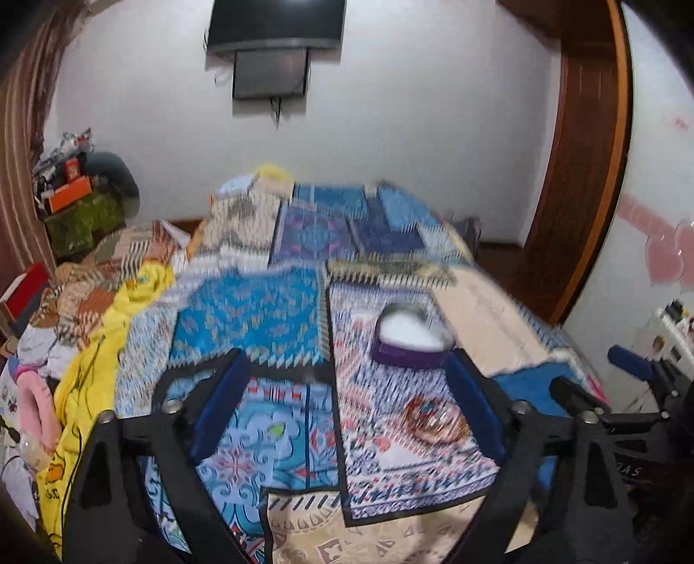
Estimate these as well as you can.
the purple heart-shaped box @ (410, 336) distance from lens - 30.8cm
dist the purple heart-shaped box @ (410, 336) to the point at (283, 502) - 22.8cm
the point at (402, 170) distance from viewpoint - 153.9cm
more remote of the point at (296, 207) and the point at (221, 131) - the point at (221, 131)
the point at (488, 201) depth estimate - 176.3cm
distance from the point at (488, 201) to the point at (221, 131) - 187.4cm
distant one of the point at (279, 78), the point at (283, 502) - the point at (279, 78)
